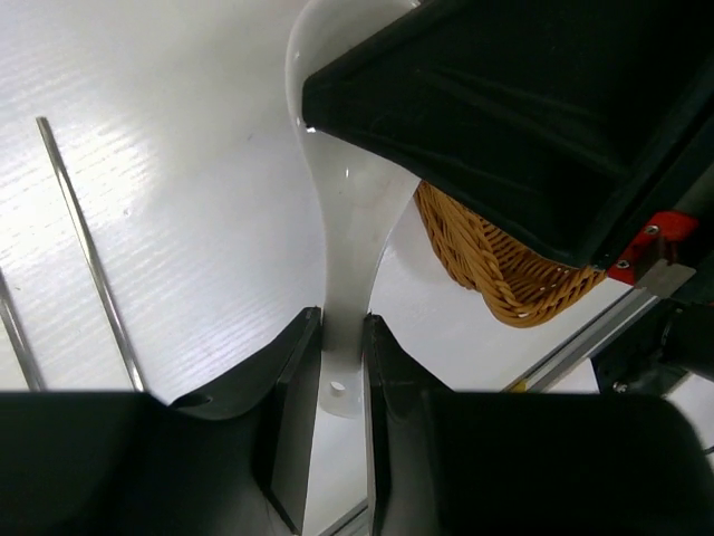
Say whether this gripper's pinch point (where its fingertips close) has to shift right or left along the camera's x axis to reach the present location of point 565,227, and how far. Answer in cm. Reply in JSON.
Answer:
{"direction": "right", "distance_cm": 5.2}

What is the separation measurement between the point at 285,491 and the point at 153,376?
0.581 ft

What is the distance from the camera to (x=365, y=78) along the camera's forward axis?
0.330ft

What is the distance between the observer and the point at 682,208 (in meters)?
0.080

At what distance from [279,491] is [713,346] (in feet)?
1.375

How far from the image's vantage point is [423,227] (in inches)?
11.42

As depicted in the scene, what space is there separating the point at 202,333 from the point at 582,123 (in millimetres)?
222

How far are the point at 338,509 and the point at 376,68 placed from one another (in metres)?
0.321

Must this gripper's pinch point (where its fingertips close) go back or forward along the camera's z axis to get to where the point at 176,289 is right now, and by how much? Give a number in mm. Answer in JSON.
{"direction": "forward", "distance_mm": 90}

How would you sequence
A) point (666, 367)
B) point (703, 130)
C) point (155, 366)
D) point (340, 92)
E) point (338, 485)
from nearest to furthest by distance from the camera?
point (703, 130) → point (340, 92) → point (155, 366) → point (338, 485) → point (666, 367)

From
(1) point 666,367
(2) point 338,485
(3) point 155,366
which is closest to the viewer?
(3) point 155,366

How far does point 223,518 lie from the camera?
63mm

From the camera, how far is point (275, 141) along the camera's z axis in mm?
238

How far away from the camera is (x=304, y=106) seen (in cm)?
11.1

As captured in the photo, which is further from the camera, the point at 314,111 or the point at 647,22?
the point at 314,111

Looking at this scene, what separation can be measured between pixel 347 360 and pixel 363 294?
0.025 meters

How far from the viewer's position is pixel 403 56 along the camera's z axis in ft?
0.312

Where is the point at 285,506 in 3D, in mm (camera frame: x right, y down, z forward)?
(-17, 54, 100)

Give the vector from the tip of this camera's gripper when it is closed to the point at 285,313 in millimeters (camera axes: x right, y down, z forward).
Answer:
(-38, 8, 119)

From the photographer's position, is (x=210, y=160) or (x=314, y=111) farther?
(x=210, y=160)

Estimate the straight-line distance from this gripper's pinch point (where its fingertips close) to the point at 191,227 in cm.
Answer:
12.5

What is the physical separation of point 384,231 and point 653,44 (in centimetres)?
7.4

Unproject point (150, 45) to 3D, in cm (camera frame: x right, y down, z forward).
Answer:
(-9.8, -10.7, 20.4)

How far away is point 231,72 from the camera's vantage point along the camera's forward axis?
22.1 cm

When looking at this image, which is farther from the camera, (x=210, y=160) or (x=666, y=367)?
(x=666, y=367)

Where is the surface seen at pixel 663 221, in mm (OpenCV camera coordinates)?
(58, -10, 83)

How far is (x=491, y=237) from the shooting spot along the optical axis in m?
0.302
